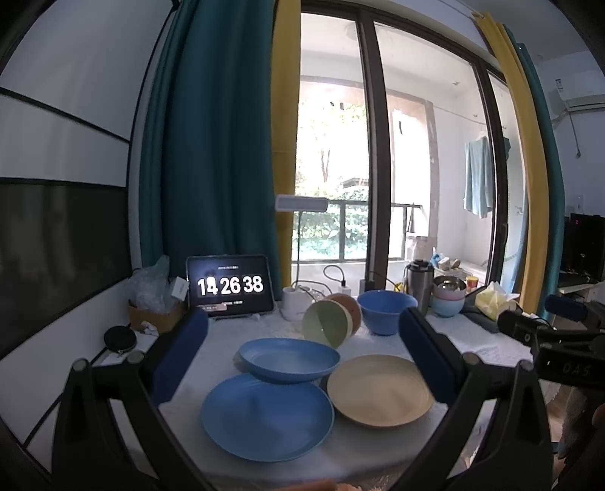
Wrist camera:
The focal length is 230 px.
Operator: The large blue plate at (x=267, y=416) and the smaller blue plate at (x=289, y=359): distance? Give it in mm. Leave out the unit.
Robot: 160
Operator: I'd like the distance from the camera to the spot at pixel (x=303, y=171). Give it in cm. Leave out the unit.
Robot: 215
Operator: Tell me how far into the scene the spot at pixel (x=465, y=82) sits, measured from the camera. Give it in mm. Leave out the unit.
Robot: 1791
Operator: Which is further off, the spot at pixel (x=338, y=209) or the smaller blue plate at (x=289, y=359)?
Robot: spot at pixel (x=338, y=209)
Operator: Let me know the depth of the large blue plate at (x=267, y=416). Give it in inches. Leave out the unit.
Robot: 11
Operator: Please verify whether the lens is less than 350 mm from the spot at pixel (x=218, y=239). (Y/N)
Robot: N
